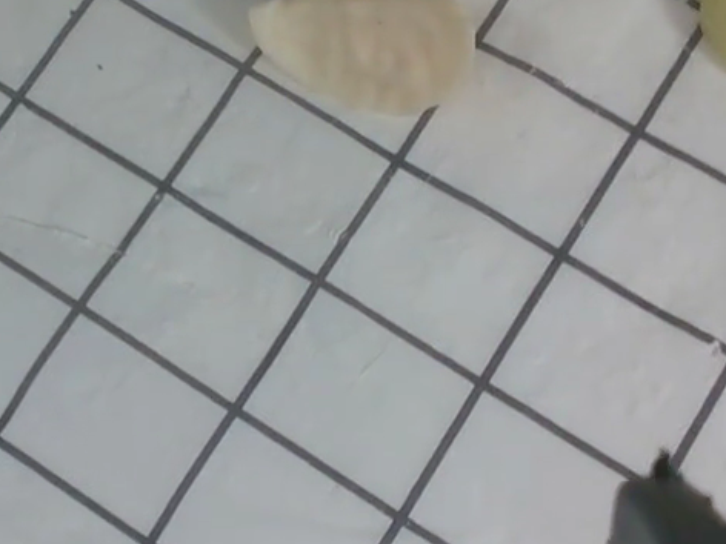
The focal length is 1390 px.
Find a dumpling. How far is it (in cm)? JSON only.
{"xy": [368, 46], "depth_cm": 35.8}
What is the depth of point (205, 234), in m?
0.368
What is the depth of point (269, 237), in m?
0.366
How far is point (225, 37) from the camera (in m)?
0.383
